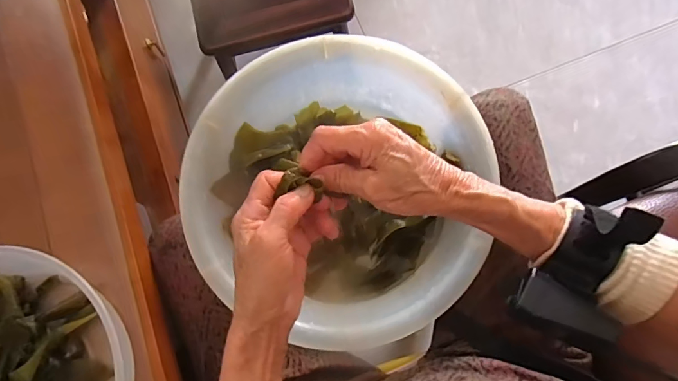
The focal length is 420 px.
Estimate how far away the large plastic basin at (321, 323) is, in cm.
48.3
